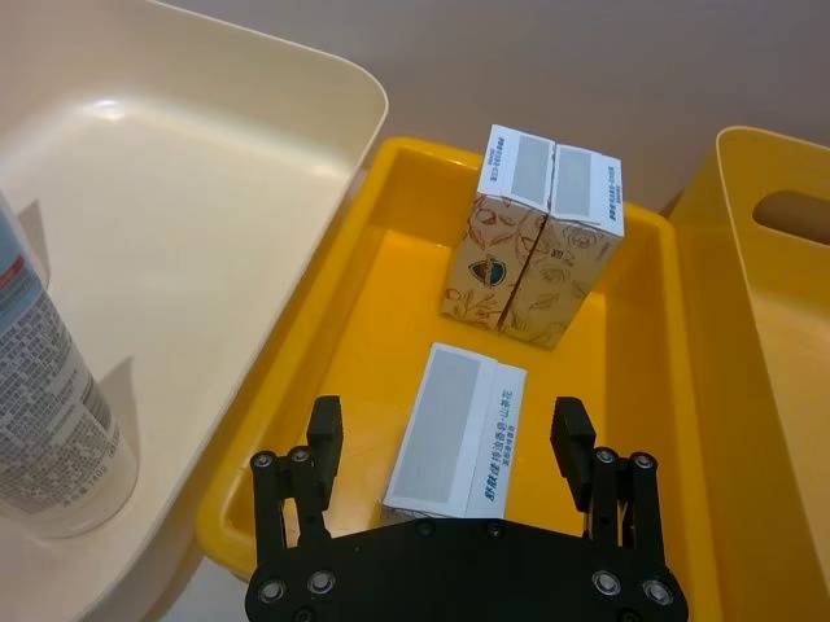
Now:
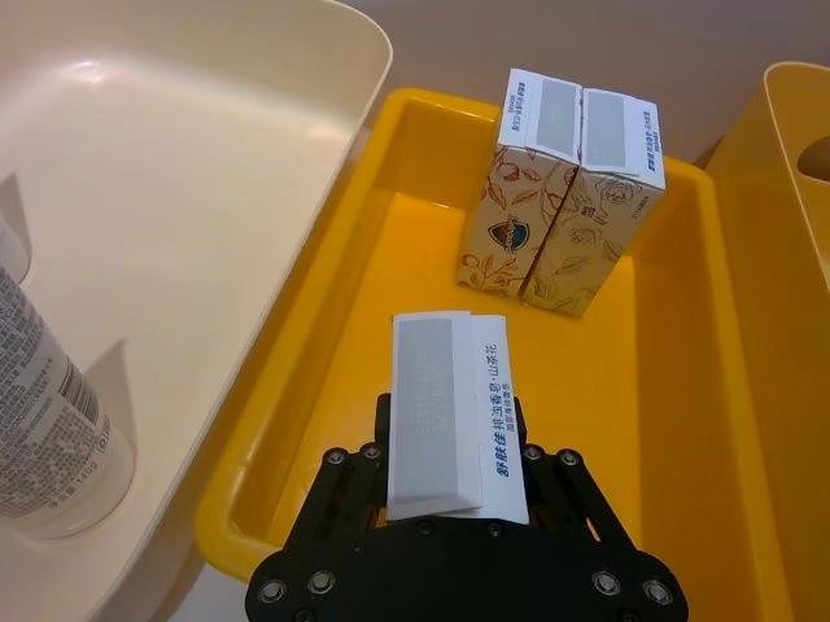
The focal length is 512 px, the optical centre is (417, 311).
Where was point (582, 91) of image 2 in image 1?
[555, 147]
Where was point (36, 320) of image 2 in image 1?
[67, 337]
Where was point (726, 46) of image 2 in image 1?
[685, 110]
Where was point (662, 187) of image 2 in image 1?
[621, 235]
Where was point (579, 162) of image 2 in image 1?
[548, 211]
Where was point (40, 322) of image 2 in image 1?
[69, 338]
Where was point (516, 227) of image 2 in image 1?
[494, 265]
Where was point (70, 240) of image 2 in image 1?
[85, 264]
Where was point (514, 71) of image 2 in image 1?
[495, 128]
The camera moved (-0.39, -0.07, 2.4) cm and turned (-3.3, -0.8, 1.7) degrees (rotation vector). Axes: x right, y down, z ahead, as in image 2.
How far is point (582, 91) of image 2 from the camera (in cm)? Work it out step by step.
In image 1: (555, 147)
Lens distortion: small
Corrected for the turn = (555, 147) rotated by (3.3, 0.8, -1.7) degrees = (560, 109)
Shift in x = 560 - 582 = -22 px
Pixels from centre = 560 - 417 = 143 px
Depth = (focal length * move right - pixels from centre * move ahead) / shift = (512 * (-0.39) - 143 * 2.4) / (-22) = (-199.68 - 343.2) / (-22) = -542.88 / (-22) = 24.7 cm
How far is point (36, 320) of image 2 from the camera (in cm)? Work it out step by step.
In image 1: (67, 337)
Lens distortion: small
Corrected for the turn = (67, 337) rotated by (3.3, 0.8, -1.7) degrees = (78, 318)
Shift in x = 78 - 36 = 42 px
Pixels from centre = 78 - 417 = -339 px
Depth = (focal length * move right - pixels from centre * move ahead) / shift = (512 * (-0.39) - (-339) * 2.4) / 42 = (-199.68 - (-813.6)) / 42 = 613.92 / 42 = 14.6 cm
